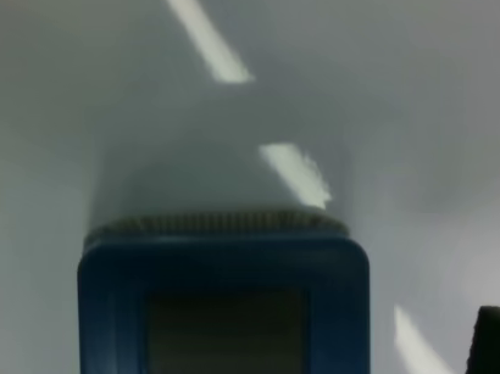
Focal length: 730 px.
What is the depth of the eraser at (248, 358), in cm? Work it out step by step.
Real span: about 5.1 cm
Endpoints: (82, 358), (368, 358)
Span in pixels = 368 - 82 = 286 px
Distance = focal length * real span / span in pixels = 730 * 5.1 / 286 = 13.0 cm
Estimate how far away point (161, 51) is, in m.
0.148
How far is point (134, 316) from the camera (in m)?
0.132
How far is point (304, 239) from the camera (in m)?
0.130
